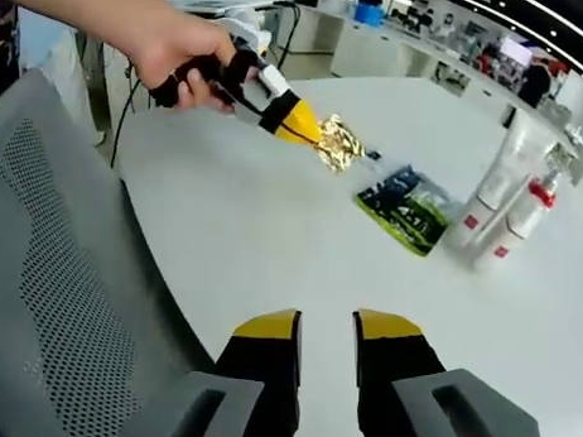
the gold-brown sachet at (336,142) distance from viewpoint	10.9 in
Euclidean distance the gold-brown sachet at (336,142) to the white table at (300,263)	5.2 in
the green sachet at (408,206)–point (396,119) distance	11.9 in
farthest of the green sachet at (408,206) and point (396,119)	Point (396,119)
